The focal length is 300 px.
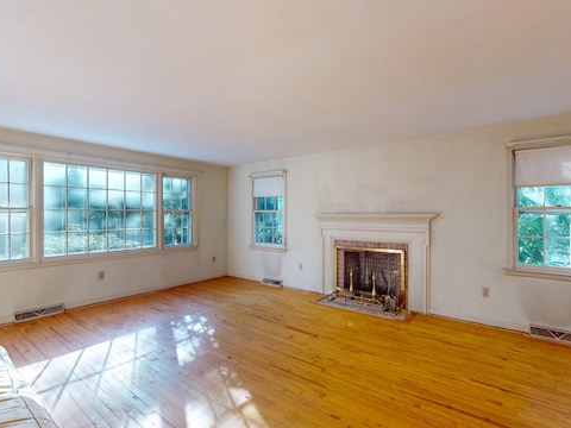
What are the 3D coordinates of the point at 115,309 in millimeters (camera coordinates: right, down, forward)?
(-2357, 1347, 4420)

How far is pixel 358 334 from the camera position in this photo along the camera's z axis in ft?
10.8

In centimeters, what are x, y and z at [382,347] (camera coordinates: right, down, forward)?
(101, 137, 296)

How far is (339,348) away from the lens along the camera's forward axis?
2971 mm

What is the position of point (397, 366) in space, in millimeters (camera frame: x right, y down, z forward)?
(1017, 1368, 2574)

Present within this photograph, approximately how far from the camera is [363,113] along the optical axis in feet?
9.99

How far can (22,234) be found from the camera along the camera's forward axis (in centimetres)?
421

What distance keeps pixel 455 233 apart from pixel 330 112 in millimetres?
2265

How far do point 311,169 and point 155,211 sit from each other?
2856 millimetres

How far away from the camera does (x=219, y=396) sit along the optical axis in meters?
2.28

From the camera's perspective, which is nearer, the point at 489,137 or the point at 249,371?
the point at 249,371

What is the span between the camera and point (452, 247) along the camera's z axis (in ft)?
12.1

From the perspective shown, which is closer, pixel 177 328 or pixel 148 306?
pixel 177 328

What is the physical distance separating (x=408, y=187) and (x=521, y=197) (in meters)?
1.33

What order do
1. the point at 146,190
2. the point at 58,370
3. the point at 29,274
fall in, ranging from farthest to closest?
the point at 146,190
the point at 29,274
the point at 58,370

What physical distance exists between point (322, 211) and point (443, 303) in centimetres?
229

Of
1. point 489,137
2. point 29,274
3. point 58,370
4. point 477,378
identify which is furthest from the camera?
point 29,274

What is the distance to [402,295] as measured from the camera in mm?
4084

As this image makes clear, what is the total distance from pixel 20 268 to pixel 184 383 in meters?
3.10

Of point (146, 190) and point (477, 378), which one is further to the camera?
point (146, 190)

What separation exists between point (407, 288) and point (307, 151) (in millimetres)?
2653

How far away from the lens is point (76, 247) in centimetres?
463

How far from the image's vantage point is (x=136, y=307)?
14.8ft
